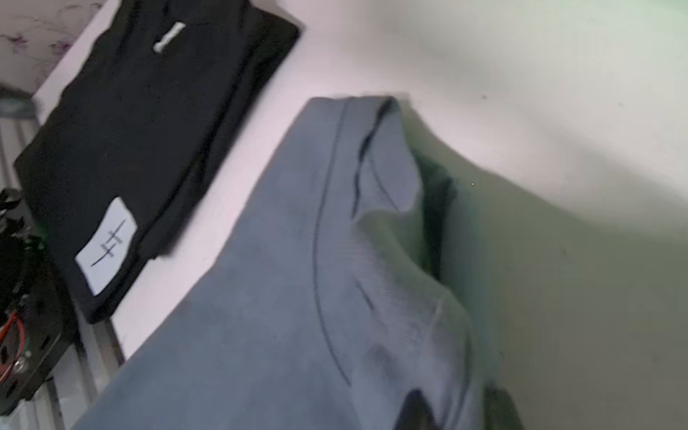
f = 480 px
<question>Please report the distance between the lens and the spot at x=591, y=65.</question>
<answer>~7.9 inches</answer>
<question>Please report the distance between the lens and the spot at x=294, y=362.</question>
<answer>~9.7 inches</answer>
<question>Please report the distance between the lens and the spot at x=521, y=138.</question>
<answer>~8.4 inches</answer>
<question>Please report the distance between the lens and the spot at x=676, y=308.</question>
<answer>~6.1 inches</answer>
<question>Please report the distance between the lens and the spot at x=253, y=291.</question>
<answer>~10.9 inches</answer>
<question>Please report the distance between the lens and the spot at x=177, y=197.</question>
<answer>~14.2 inches</answer>
